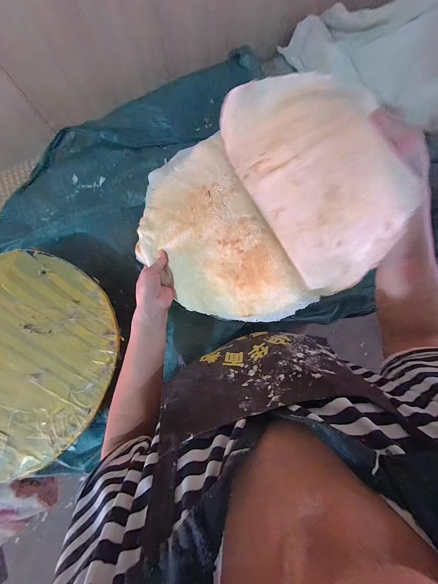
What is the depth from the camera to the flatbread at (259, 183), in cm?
34.5
